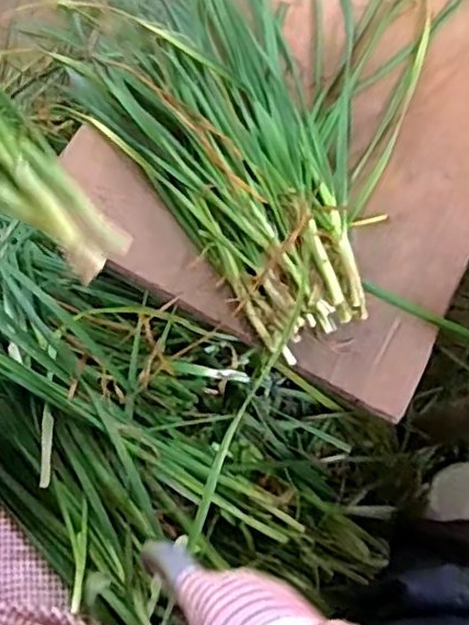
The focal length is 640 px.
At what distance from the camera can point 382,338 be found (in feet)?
1.777

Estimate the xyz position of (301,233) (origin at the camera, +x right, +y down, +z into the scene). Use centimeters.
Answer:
(4.8, -6.4, 51.1)

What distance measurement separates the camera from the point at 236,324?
1.708 feet

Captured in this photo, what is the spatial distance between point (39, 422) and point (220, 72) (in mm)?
347

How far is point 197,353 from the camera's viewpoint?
0.628 meters

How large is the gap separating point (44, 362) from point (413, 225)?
13.32 inches

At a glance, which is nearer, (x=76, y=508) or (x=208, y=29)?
(x=76, y=508)

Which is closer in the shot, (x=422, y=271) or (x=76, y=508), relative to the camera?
(x=76, y=508)

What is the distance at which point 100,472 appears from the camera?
1.689ft

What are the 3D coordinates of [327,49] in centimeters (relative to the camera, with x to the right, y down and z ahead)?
(8.7, -25.8, 62.8)

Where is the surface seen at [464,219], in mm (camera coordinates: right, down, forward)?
(189, -83, 588)

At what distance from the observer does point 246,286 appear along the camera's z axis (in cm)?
51.8

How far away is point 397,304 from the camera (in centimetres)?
54.6

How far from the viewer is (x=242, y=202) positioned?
1.681 ft

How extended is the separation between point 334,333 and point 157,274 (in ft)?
0.483

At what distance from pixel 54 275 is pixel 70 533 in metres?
0.263

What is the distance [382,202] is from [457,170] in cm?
7.3

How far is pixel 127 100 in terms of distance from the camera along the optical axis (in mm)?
556

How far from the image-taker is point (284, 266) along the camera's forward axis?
0.507 m

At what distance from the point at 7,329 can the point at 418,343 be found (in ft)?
1.130
